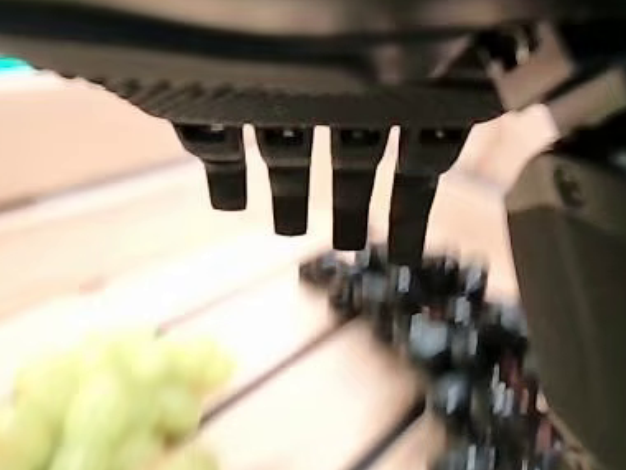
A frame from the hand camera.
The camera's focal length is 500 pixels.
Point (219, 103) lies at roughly 7.5 centimetres from the camera.
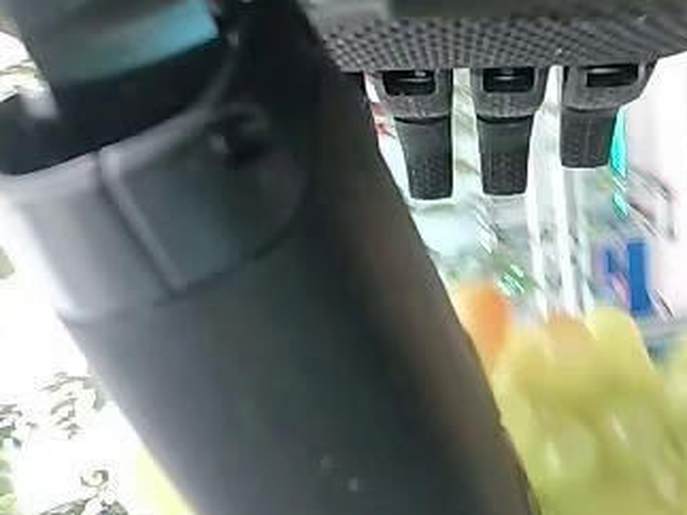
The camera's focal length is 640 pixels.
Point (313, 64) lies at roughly 6.1 centimetres from the camera.
